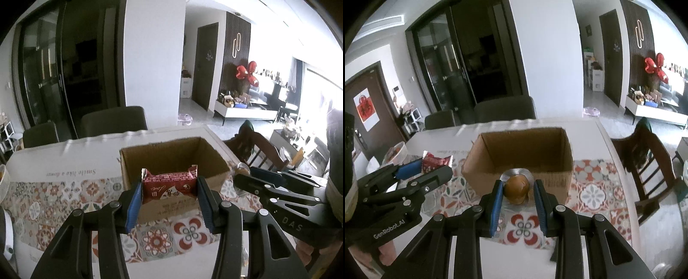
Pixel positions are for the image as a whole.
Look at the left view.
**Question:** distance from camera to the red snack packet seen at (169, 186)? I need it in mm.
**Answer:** 107 millimeters

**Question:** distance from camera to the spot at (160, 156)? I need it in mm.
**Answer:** 365 millimeters

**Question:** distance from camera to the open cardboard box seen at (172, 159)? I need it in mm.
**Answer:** 387 millimeters

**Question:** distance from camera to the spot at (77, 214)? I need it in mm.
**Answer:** 58 millimeters

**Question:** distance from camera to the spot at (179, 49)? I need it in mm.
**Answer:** 1076 millimeters

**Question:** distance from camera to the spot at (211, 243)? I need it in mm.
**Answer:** 261 millimeters

